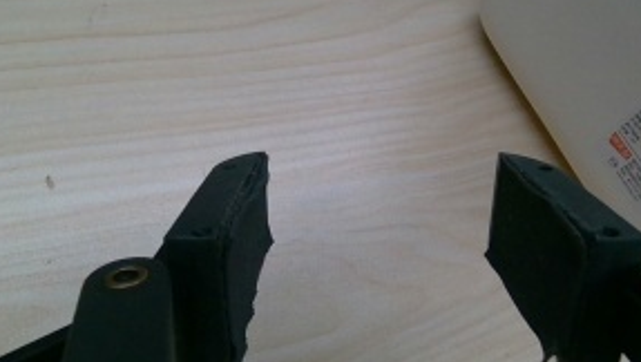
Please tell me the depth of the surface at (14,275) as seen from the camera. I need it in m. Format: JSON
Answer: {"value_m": 0.151}
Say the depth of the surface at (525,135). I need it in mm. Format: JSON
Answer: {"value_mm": 206}
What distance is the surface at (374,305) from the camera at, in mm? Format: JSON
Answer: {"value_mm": 161}
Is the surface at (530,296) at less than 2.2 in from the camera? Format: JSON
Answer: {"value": false}
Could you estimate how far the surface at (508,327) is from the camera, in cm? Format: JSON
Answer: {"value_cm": 16.3}
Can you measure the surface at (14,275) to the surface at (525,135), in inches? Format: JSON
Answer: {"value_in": 7.7}
